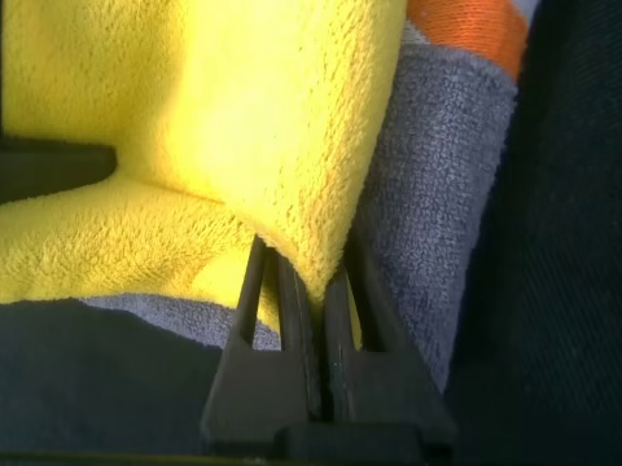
How much distance separates the camera from pixel (x=115, y=199)? (Unit: centimeters) Its depth is about 14.3 centimeters.
Between pixel (x=398, y=141) and pixel (x=306, y=254), what's the distance? (Unit: centimeters) roughly 4.5 centimeters
Along the viewing direction, how far away is the yellow towel at (x=222, y=105)? (Unit: centimeters)
If something is missing from the image, reply unknown. Approximately 12.6 centimeters.
